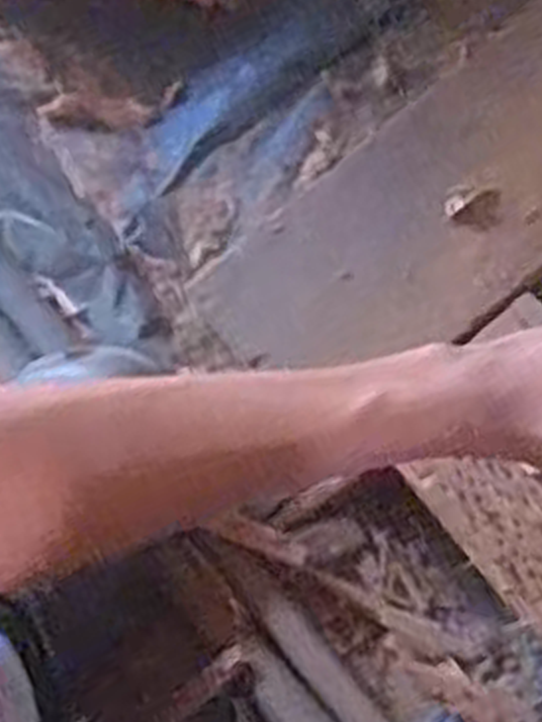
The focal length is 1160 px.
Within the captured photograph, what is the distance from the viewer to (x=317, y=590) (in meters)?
0.644

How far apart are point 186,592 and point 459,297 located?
0.689 ft

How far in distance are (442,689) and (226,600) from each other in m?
0.129

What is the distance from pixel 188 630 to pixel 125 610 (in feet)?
0.113

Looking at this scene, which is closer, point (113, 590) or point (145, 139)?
point (113, 590)

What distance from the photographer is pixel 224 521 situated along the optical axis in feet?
2.007

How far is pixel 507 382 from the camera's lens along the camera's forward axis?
427 mm

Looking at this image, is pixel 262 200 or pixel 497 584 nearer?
pixel 497 584

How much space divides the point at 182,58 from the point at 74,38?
6.5 cm

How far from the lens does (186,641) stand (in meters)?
0.622

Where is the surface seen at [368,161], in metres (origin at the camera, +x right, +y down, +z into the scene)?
(0.053, -0.109, 0.627)

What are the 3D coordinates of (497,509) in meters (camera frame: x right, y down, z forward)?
(0.118, 0.077, 0.597)

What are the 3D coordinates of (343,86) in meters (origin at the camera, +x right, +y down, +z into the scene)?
(0.044, -0.167, 0.702)

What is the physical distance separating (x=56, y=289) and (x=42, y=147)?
0.279 ft

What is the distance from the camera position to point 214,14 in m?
0.719

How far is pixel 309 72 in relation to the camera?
0.706 metres

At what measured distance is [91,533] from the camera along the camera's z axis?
1.288 ft

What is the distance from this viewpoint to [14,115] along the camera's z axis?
0.699m

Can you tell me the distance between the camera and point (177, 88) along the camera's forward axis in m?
0.711

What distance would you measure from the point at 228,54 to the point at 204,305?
0.183 meters
